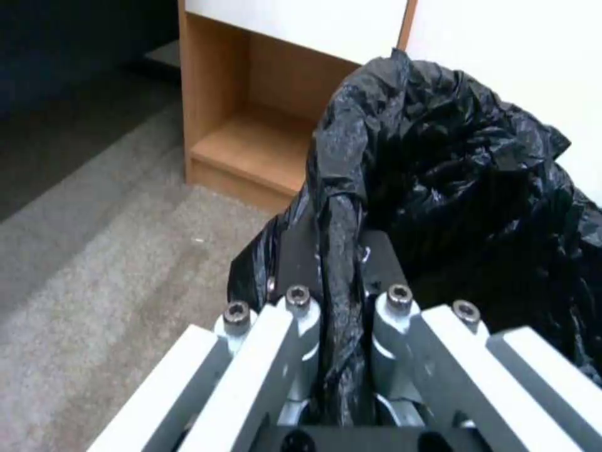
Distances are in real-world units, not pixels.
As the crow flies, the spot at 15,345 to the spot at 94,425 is 155 mm.
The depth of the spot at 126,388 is 399 mm.
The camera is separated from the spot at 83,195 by 615 mm.
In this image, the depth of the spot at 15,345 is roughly 410 mm.
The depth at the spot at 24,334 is 421 mm.
